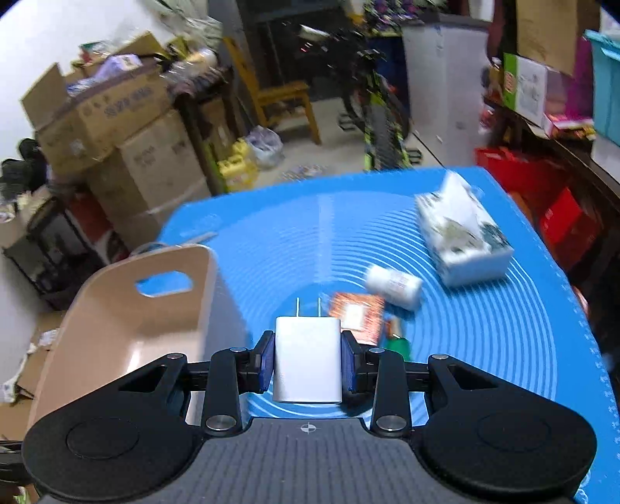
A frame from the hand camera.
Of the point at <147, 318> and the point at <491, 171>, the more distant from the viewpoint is the point at <491, 171>.
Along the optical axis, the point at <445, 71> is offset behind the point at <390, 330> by 694 mm.
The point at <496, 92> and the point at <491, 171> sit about 368 mm from each other.
